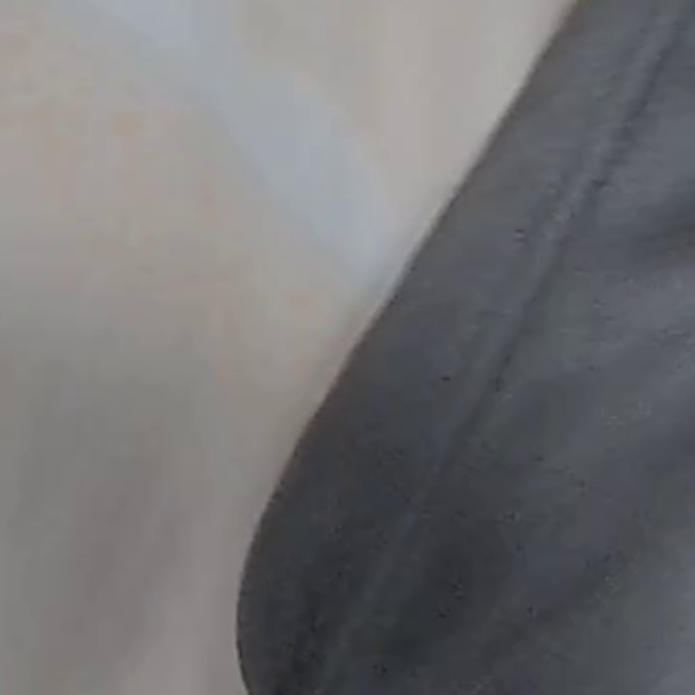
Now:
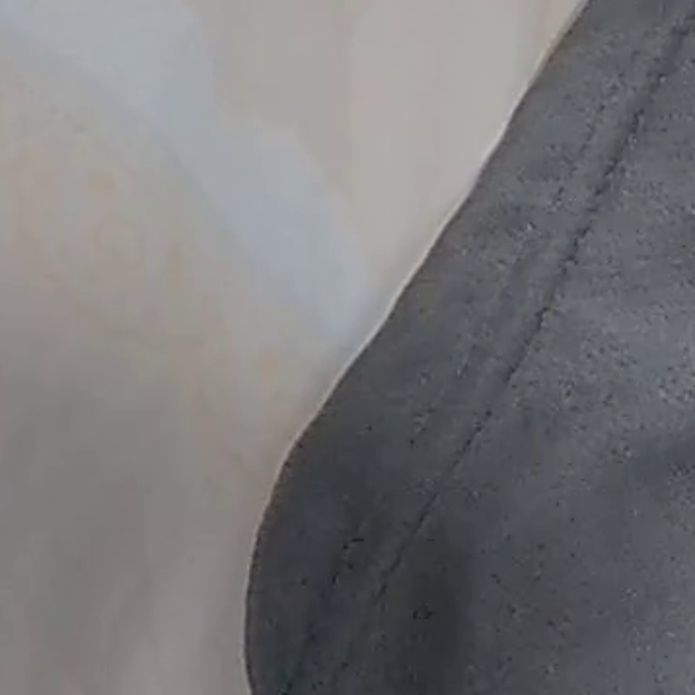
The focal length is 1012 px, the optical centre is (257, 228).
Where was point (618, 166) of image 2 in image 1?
[643, 106]
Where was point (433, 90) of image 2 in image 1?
[457, 35]
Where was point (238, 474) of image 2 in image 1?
[271, 411]
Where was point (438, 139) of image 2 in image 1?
[464, 83]
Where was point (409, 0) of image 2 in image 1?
out of view
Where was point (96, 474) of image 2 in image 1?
[129, 411]
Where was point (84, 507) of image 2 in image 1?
[118, 444]
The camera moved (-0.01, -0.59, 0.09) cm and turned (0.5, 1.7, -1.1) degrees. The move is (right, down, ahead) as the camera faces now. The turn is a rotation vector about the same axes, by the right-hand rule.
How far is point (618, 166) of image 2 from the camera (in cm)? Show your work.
Same point in image 1: (643, 106)
Lens distortion: too large to triangulate
Depth by eye ≈ 13.1 cm
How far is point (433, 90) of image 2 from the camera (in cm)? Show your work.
Same point in image 1: (457, 35)
Lens distortion: small
Without the rotation = (457, 35) rotated by (-0.5, -1.7, 1.1) degrees = (429, 49)
Parallax in y = 49 − 90 = -41 px
Pixels from centre = 49 − 228 = -179 px
Depth = (focal length × move down − pixels from centre × move ahead) / parallax = (1012 × (-0.59) − (-179) × 0.09) / (-41) = (-597.08 − (-16.11)) / (-41) = -580.97 / (-41) = 14.2 cm
